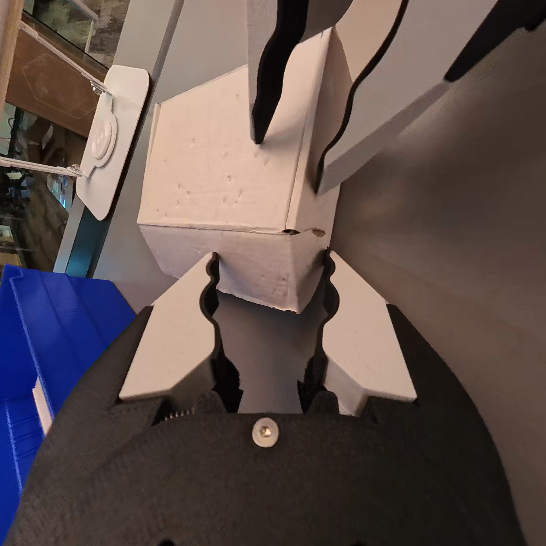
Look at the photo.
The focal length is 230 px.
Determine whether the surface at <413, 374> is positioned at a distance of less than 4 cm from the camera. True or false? false
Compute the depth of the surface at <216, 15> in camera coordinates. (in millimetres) 243 mm
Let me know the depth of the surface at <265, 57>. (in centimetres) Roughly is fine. 9 cm
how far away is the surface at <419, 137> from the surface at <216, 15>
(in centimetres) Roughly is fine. 27 cm
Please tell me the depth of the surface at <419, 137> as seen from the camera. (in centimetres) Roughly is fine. 13 cm
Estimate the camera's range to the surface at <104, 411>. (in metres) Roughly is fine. 0.06 m
